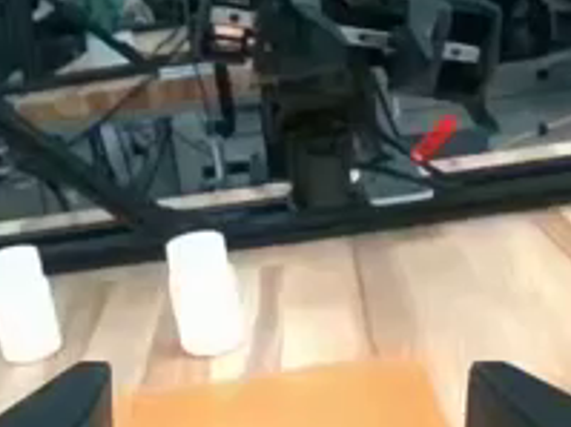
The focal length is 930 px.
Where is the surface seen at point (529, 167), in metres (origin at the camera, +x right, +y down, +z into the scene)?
(0.203, -0.038, 0.804)

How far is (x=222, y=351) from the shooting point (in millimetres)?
577

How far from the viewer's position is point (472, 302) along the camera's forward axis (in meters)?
0.59

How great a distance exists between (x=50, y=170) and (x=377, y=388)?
455mm

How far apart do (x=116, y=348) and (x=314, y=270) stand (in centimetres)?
16.5

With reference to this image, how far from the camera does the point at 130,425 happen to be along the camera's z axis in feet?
1.25

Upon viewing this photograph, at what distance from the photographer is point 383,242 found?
0.72m

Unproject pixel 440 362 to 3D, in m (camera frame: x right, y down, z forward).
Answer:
(0.085, 0.084, 0.524)

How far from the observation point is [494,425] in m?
0.10

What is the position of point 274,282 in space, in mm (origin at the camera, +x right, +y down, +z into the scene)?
(-10, 51, 678)

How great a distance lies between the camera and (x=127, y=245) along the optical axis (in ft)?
2.53

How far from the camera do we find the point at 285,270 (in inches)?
27.55

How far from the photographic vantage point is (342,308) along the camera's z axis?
2.014 feet

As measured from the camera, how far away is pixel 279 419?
1.252 ft

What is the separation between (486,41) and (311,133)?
18.4 centimetres
